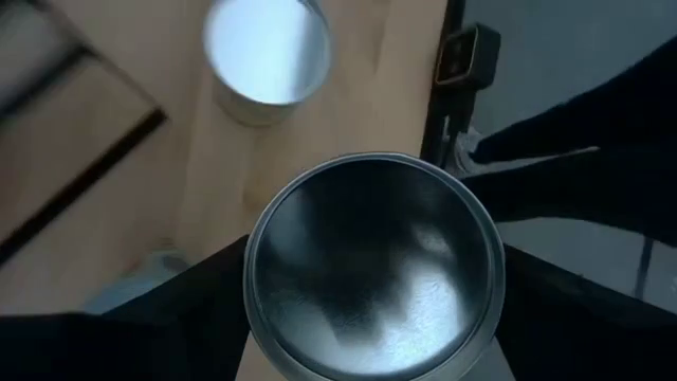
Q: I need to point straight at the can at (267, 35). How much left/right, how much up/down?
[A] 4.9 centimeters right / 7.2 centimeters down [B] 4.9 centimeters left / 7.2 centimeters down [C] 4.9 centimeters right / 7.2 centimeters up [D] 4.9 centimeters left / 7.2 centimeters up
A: [D]
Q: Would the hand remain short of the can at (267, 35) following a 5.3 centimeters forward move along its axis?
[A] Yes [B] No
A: [A]
